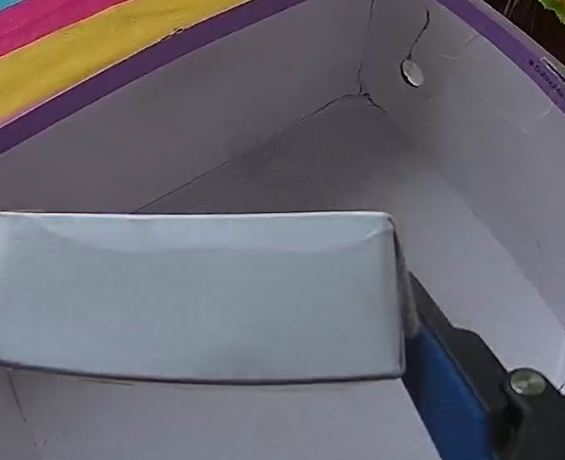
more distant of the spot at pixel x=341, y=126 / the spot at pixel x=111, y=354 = the spot at pixel x=341, y=126
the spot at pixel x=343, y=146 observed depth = 325 mm
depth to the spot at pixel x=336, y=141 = 326 mm
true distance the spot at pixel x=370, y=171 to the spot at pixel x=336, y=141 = 30 mm
